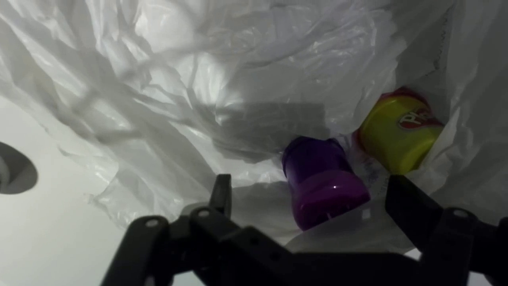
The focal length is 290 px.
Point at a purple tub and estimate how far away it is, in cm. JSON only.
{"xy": [322, 182], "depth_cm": 15.6}
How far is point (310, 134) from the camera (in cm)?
18.6
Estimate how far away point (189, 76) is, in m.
0.172
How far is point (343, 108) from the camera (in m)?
0.179
